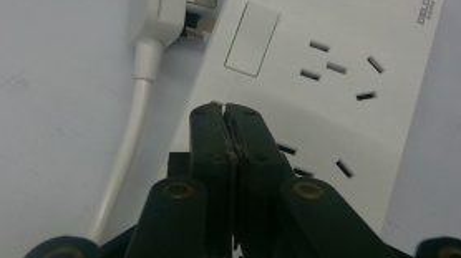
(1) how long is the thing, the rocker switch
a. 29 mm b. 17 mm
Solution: a.
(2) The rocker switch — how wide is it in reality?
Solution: 13 mm.
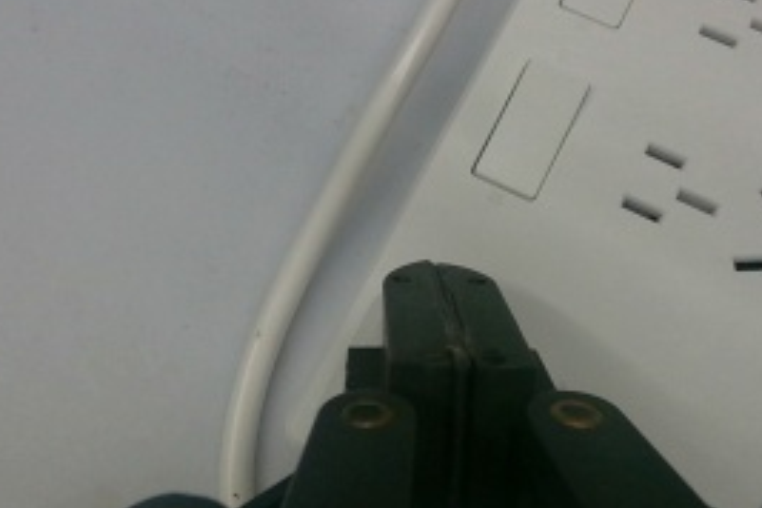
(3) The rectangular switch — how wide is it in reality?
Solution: 13 mm.
